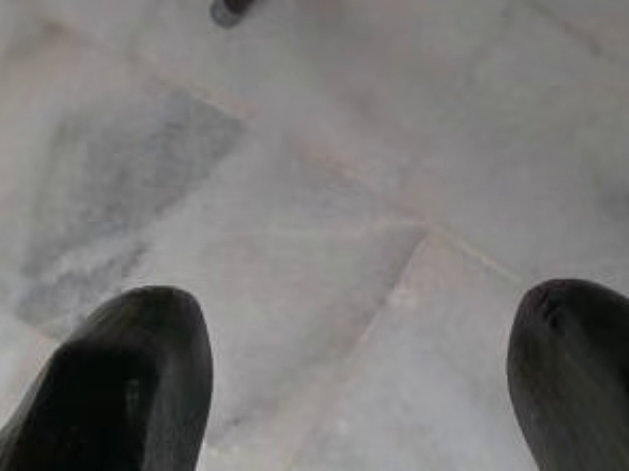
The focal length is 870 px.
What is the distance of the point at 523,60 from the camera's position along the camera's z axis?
709mm

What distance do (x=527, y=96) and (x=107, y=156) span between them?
14.82 inches

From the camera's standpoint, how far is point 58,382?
7.1 cm

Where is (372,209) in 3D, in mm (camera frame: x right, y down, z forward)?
(47, -21, 720)

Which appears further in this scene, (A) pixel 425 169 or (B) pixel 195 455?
(A) pixel 425 169

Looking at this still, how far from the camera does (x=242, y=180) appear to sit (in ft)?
2.49

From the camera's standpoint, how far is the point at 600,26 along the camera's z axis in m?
0.70

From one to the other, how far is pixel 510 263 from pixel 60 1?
0.50 m

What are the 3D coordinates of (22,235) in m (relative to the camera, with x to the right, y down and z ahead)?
(-0.274, 0.000, 0.810)

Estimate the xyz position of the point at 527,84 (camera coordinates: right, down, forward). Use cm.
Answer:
(17.1, -12.1, 70.4)

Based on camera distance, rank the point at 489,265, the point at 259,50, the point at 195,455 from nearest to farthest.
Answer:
the point at 195,455
the point at 489,265
the point at 259,50

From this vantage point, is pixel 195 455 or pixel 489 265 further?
pixel 489 265

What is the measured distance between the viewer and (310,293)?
723mm

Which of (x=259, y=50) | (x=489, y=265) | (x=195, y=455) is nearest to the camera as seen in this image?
(x=195, y=455)

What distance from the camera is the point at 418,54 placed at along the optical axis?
733 mm

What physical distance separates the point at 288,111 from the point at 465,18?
0.550ft

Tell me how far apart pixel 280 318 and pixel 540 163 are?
24.5 cm

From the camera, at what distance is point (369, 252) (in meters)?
0.71

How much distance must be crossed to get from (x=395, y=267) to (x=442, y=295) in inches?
1.74

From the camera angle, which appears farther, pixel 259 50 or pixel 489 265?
pixel 259 50

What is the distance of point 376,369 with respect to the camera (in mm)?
698

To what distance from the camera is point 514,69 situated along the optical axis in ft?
2.33
